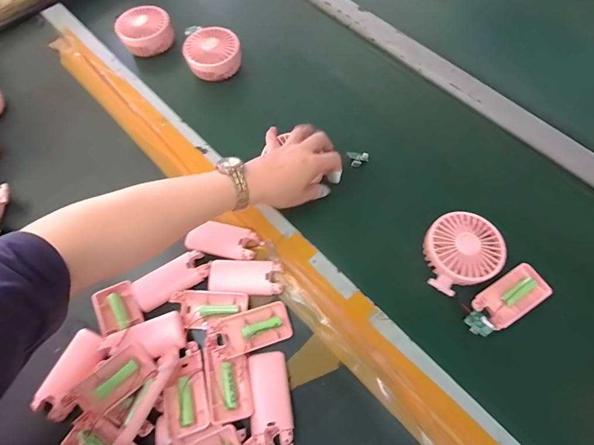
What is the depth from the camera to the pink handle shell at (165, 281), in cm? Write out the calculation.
Opposite edges: (137, 303), (207, 264)
Actual size across the view ≈ 10.4 cm
Apparent size = √((207 − 137)² + (303 − 264)²) = 80 px
Focal length ≈ 340 px
Distance from the camera = focal length × actual size / apparent size = 340 × 10.4 / 80 = 44.2 cm
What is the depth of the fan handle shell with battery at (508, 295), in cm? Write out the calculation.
Opposite edges: (469, 330), (542, 277)
Actual size across the view ≈ 11.0 cm
Apparent size = √((542 − 469)² + (330 − 277)²) = 90 px
Distance from the camera = focal length × actual size / apparent size = 340 × 11.0 / 90 = 41.6 cm
